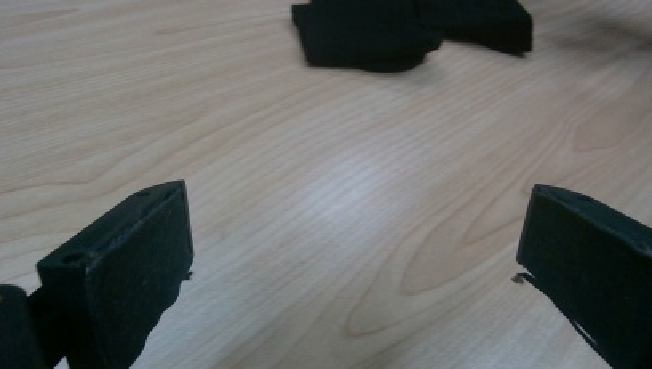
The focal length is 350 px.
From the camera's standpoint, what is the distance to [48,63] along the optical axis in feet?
0.66

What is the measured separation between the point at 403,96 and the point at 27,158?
20.0 centimetres

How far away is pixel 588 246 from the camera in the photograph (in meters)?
0.07

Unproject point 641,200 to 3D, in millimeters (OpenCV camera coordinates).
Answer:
(166, 8, 183)

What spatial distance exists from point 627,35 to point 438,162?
0.901ft

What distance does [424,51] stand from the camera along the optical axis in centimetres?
22.5

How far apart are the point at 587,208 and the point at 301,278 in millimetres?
95

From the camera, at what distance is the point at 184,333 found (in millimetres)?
118

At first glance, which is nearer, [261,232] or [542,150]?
[261,232]

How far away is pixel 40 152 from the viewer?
0.16 m

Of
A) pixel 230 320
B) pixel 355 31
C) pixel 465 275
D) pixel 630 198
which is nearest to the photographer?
pixel 230 320

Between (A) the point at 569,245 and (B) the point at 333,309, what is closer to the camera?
(A) the point at 569,245

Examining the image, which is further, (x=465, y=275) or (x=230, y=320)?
(x=465, y=275)

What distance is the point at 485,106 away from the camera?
0.724 ft

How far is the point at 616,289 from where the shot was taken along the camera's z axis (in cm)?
6.7

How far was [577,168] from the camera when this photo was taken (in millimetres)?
193

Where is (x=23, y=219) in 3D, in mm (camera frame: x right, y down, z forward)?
(-122, 14, 138)

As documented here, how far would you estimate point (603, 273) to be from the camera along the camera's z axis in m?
0.07

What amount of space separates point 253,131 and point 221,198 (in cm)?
4.6

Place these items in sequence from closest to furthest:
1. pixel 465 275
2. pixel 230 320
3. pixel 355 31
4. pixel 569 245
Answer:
pixel 569 245, pixel 230 320, pixel 465 275, pixel 355 31

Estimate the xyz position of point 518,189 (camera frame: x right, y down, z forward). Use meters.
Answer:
(0.099, 0.002, 0.178)

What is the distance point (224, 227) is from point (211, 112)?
2.93 inches

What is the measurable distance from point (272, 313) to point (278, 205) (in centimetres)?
4.8
